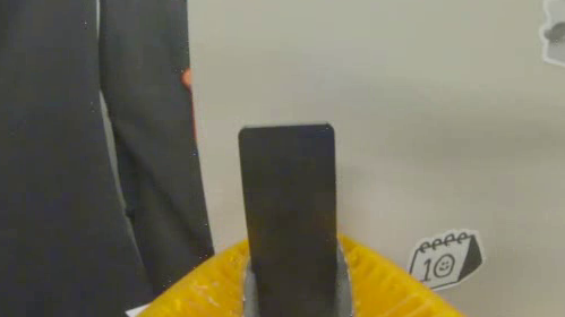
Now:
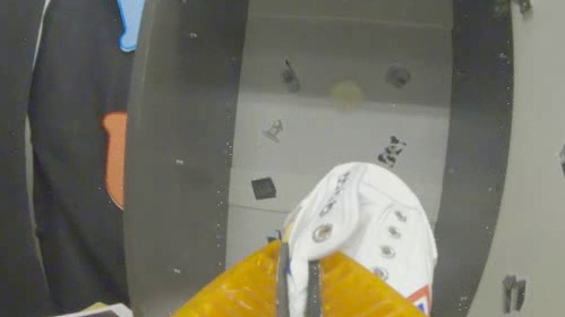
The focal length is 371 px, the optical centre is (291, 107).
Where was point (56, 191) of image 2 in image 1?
[143, 159]
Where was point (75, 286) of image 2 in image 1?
[173, 265]
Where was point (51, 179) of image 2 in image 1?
[136, 147]
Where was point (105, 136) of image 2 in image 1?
[188, 94]
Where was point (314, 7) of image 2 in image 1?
out of view
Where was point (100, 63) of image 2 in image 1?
[168, 21]
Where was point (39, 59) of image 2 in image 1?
[102, 31]
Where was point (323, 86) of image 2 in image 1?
out of view
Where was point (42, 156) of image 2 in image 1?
[123, 126]
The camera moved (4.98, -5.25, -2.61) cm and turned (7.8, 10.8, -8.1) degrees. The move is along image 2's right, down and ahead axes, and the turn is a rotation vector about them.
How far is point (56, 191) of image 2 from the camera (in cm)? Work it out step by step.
Match in image 1: (143, 159)
Lens distortion: too large to triangulate
Estimated depth ≈ 83.0 cm
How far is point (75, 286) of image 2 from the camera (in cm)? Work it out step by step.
Match in image 1: (173, 265)
Lens distortion: too large to triangulate
Estimated depth ≈ 80.7 cm
